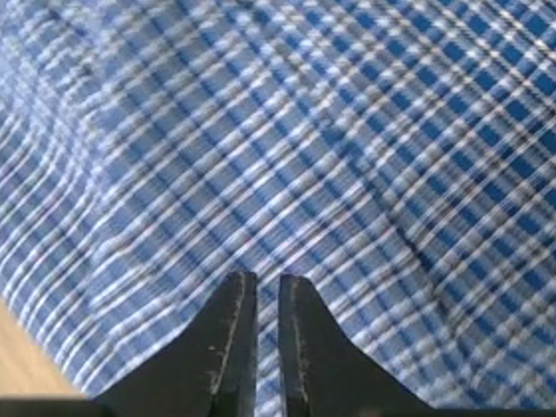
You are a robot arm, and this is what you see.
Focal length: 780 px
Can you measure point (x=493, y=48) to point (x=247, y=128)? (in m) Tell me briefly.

approx 0.061 meters

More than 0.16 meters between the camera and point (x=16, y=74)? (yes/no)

Yes

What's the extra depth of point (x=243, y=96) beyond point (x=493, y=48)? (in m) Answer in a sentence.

I'd say 0.027 meters.

